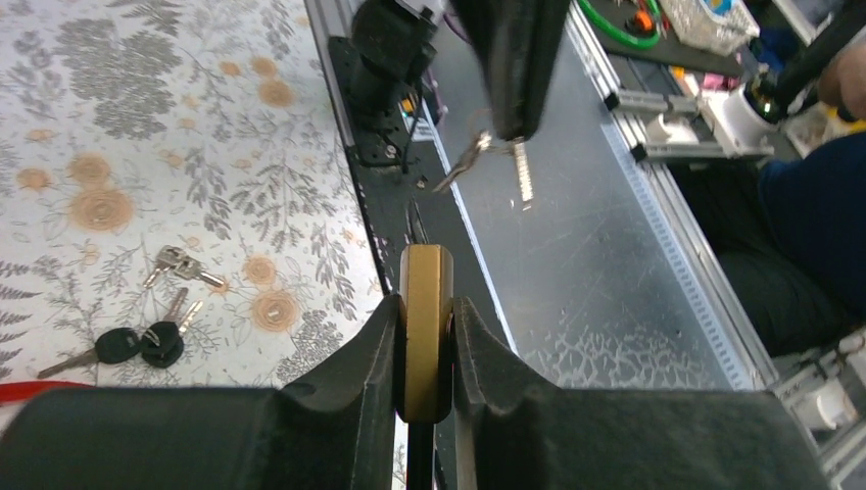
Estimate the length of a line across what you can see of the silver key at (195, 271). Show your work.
Real size ≈ 4.2 cm
Endpoints: (179, 263), (222, 285)
Size in the image = sqrt((222 - 179)^2 + (285 - 263)^2) = 48 px
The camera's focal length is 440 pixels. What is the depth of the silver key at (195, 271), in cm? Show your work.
Depth = focal length * real size / size in the image = 440 * 4.2 / 48 = 38.5 cm
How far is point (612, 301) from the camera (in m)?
0.586
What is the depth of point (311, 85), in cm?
53.4
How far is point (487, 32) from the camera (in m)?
0.143
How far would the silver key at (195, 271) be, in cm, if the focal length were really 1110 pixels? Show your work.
Depth = focal length * real size / size in the image = 1110 * 4.2 / 48 = 97.1 cm
